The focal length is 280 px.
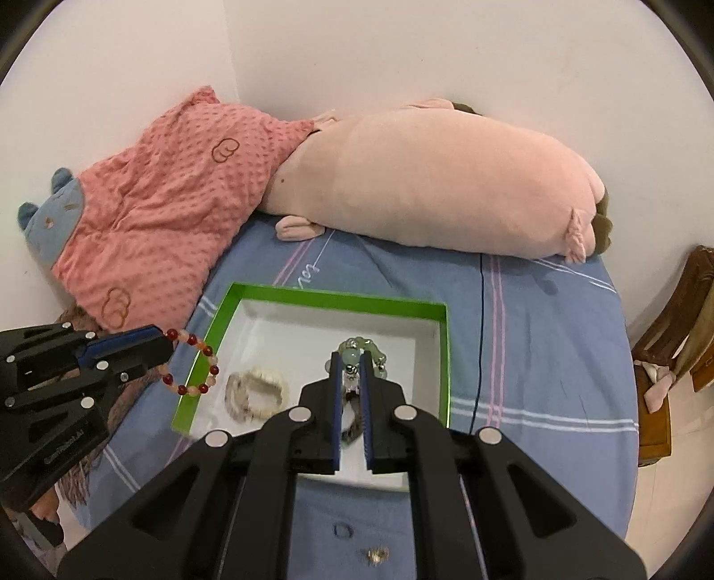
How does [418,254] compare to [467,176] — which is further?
[418,254]

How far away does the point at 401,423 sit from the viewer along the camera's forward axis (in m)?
0.074

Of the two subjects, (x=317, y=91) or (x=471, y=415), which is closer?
(x=471, y=415)

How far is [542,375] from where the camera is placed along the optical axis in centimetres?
30.4

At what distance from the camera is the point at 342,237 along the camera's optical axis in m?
0.494

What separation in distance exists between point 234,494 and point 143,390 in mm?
389

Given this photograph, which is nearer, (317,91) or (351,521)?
(351,521)

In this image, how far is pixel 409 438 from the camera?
2.80 inches

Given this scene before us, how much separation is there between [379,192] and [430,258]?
0.141 metres

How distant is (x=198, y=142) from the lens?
0.392 meters

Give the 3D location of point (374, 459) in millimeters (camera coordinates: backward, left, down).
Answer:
(-66, -6, 46)

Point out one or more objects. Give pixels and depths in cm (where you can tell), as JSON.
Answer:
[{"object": "wooden chair", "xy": [670, 357]}, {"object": "whitish bracelet", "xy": [255, 393]}, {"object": "shallow green-rimmed white box", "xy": [339, 298], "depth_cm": 32.4}, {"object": "pale green bead bracelet", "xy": [362, 350]}, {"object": "small dark ring", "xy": [342, 530]}]

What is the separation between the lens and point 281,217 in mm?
551

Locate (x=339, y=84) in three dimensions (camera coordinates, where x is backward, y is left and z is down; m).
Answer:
(-0.484, 0.028, -0.462)

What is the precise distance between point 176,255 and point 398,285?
0.358 metres

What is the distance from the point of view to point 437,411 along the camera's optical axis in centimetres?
26.2

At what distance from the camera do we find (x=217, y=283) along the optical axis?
42.7cm

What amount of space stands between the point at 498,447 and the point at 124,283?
42.6 cm
